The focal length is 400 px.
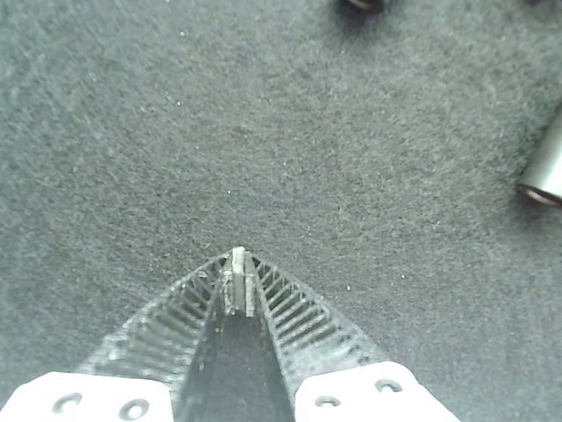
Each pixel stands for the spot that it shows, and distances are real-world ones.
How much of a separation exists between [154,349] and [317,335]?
0.036 metres

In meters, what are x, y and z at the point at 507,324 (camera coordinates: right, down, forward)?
(0.072, 0.037, 0.123)

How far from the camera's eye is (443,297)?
12.3 cm

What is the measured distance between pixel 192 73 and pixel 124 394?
3.41 inches

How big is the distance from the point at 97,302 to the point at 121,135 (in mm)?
52

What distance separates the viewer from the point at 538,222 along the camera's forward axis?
121 mm

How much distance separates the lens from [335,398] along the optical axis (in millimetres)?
72

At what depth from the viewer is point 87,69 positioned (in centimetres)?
11.9

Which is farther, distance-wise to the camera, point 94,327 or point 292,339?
point 94,327

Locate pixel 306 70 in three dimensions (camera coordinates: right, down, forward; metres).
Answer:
(0.010, -0.040, 0.118)

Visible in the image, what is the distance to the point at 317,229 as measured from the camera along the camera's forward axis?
0.122 metres

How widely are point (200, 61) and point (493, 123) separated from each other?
88 mm

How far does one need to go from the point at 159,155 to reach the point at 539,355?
133 mm

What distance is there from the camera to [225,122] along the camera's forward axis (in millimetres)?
120

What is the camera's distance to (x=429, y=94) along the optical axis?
0.118m

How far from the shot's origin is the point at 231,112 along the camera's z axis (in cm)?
11.9

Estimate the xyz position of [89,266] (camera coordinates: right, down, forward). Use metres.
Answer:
(-0.057, 0.019, 0.124)

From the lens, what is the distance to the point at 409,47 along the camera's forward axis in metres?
0.117

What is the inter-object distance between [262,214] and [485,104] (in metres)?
0.073
